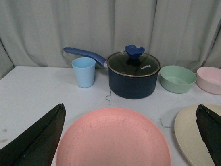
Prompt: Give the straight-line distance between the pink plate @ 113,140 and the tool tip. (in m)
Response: 0.305

